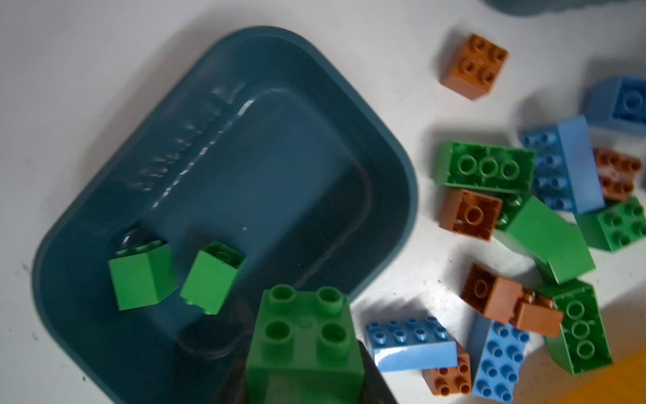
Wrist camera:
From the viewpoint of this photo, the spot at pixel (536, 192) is 23.6 cm away.
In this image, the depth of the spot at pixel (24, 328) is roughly 22.3 cm.
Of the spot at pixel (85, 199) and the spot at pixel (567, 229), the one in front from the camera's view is the spot at pixel (85, 199).
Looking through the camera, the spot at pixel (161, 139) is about 16.7 cm away.
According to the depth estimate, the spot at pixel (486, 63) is 20.5 cm from the camera.
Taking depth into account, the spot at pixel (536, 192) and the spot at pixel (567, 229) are 4.0 cm apart.
